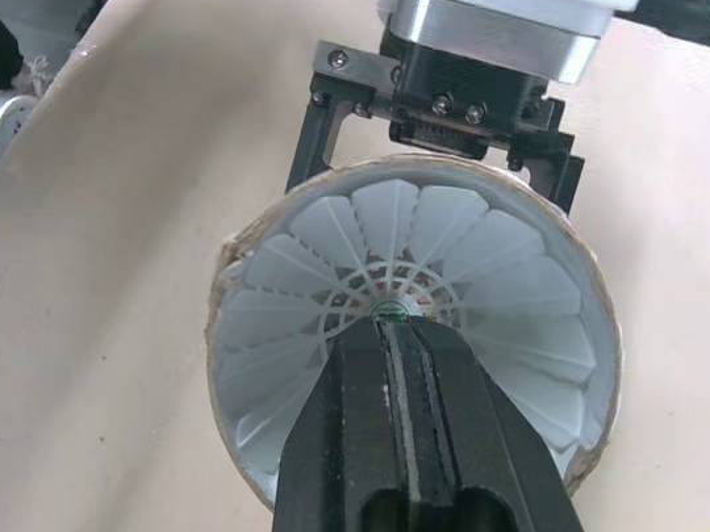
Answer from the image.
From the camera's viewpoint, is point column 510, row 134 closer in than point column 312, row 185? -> no
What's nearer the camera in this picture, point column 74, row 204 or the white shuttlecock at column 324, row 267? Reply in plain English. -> Closer: the white shuttlecock at column 324, row 267
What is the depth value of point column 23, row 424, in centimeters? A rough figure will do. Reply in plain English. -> 18 cm.
